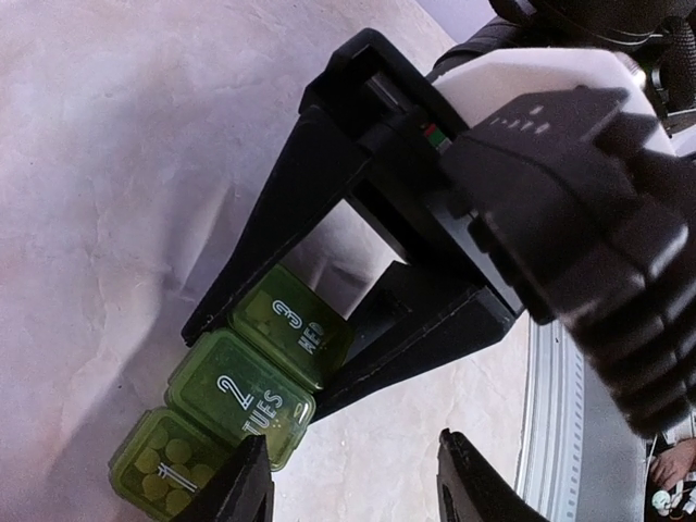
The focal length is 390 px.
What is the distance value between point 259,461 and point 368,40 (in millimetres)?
111

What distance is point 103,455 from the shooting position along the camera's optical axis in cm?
8.9

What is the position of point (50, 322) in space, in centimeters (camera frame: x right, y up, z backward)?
(-9.1, -1.9, -9.1)

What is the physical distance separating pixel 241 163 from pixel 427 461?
0.167 m

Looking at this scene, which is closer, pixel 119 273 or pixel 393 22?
pixel 119 273

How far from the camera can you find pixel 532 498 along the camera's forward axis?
0.724ft

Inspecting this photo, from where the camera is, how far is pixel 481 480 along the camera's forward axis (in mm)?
67

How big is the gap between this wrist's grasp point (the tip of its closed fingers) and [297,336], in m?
0.040

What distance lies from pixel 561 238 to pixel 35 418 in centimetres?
12.8

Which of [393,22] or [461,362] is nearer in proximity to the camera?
[461,362]

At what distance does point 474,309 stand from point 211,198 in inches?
4.16

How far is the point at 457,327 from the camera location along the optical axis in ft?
0.346

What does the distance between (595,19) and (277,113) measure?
0.150 meters

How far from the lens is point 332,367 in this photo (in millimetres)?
121

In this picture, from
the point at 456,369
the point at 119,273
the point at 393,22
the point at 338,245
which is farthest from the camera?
the point at 393,22

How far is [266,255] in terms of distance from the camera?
9.9cm

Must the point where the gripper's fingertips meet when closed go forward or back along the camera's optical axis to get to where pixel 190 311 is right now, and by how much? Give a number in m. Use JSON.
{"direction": "forward", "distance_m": 0.030}

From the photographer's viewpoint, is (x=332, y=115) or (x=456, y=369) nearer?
(x=332, y=115)

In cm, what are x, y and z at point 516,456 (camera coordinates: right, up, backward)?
(11.4, -13.4, -22.4)

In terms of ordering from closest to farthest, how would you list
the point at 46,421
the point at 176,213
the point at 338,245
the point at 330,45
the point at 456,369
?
1. the point at 46,421
2. the point at 176,213
3. the point at 338,245
4. the point at 456,369
5. the point at 330,45

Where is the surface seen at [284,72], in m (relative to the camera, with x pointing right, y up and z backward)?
(-0.037, 0.108, -0.199)

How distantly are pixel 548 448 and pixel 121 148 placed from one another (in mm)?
338

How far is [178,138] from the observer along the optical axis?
0.142 meters

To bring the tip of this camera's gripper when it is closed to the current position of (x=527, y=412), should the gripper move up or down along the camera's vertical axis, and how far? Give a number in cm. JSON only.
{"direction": "down", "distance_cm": 6.1}

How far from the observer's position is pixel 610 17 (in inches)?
3.30

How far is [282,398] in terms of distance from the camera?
10.7 centimetres

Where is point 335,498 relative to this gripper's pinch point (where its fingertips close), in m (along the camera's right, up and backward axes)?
(-0.007, -0.044, -0.039)
